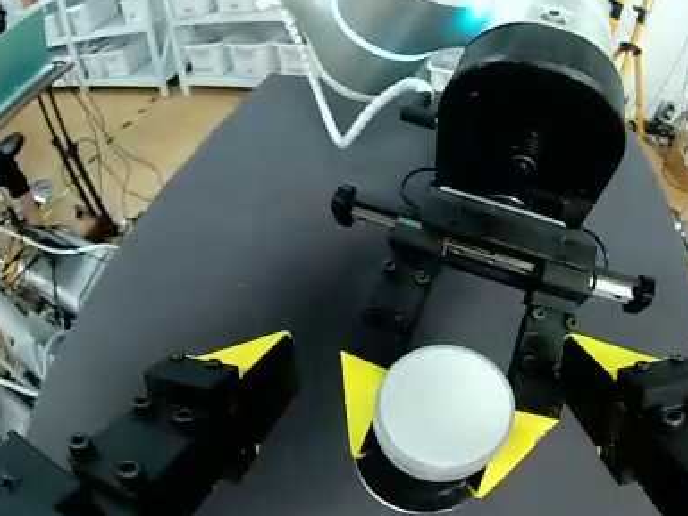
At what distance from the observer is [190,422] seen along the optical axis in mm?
69

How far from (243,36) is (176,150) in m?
0.720

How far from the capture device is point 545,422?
0.349 feet

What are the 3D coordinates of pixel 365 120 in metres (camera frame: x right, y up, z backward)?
(0.015, 0.111, -0.291)

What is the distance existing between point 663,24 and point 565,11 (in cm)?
222.2

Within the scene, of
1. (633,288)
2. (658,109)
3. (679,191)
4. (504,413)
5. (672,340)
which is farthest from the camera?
(658,109)

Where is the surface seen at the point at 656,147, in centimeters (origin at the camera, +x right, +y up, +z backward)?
(190.0, 64.9, -164.9)

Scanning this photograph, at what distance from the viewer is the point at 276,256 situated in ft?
1.268

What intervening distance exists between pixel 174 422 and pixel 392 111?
0.545m

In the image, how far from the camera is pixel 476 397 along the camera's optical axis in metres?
0.095

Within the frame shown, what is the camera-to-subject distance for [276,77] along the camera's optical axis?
25.22 inches

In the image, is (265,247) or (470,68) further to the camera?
(265,247)

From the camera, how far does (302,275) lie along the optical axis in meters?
0.369

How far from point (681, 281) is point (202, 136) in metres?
2.012

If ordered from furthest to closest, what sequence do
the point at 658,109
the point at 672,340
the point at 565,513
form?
the point at 658,109 → the point at 672,340 → the point at 565,513

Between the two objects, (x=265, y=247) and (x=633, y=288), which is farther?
(x=265, y=247)

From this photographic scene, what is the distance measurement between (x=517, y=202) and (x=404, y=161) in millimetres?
339

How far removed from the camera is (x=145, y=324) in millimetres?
345

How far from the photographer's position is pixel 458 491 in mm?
126

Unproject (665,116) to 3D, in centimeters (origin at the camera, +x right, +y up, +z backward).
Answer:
(202.1, 87.1, -162.0)

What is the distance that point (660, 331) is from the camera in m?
0.278

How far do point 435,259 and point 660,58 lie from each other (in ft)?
7.937

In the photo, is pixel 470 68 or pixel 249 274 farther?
pixel 249 274
